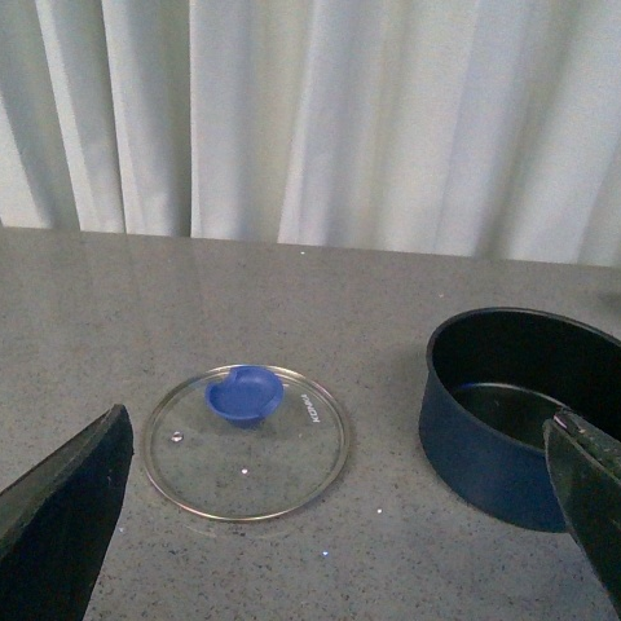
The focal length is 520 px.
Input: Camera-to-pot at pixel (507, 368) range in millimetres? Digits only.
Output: 468
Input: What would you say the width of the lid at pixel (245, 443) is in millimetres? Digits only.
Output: 117
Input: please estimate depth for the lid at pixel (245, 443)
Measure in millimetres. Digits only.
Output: 419
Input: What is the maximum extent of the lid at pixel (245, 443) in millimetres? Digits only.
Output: 167
